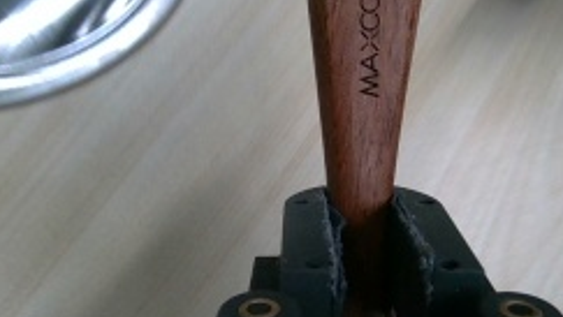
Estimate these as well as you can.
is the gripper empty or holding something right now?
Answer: It's holding a wooden handle between its jaws.
Estimate the distance between the camera and the spot at column 70, row 202. Tell me briefly.
Answer: The spot at column 70, row 202 sits about 145 mm away.
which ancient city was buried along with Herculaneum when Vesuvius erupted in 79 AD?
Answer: Pompeii
Let me know whether the spot at column 364, row 61 is farther from the camera than 200 mm.
Answer: no
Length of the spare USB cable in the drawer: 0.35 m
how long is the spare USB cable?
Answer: 0.35 m
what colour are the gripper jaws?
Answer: Black
From this vantage point, how far off is the spot at column 469, row 156? Tell me briefly.
Answer: Its depth is about 173 mm.
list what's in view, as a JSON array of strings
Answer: ["gripper jaws", "wooden handle", "shiny round metal object", "light wood-grain surface"]
